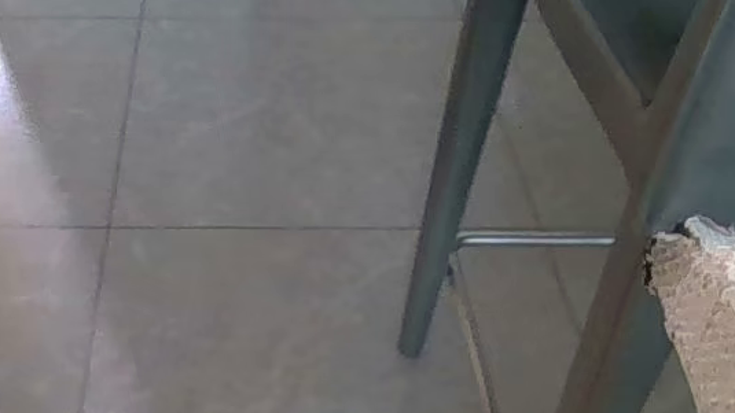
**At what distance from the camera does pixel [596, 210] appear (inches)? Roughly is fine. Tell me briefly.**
Its depth is about 55 inches.

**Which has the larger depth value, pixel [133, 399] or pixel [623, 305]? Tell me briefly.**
Pixel [133, 399] is more distant.

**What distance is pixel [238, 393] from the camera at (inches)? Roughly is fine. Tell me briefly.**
Close to 41 inches.

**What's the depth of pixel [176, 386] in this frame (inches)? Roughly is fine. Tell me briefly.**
It's roughly 41 inches from the lens.

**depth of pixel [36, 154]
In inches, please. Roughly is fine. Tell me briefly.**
Approximately 54 inches.

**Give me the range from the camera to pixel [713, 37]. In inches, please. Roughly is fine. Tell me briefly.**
17 inches.

